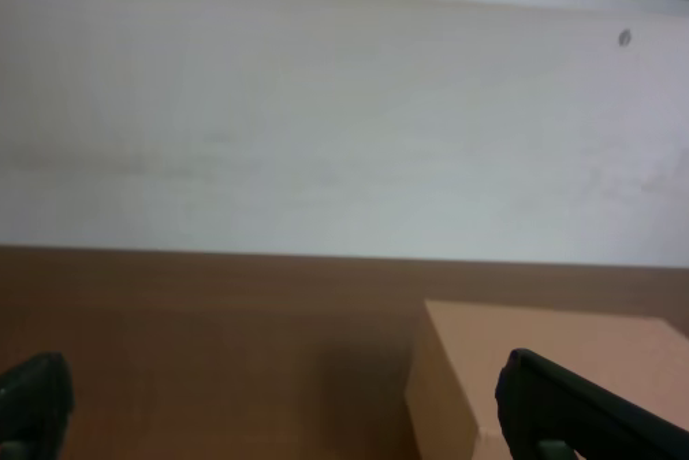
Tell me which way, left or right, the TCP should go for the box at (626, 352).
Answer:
The answer is right.
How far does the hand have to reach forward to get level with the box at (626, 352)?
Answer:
About 176 millimetres, forward only.
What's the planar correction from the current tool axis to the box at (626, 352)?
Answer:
The gripper should go 247 millimetres to the right and 161 millimetres down.
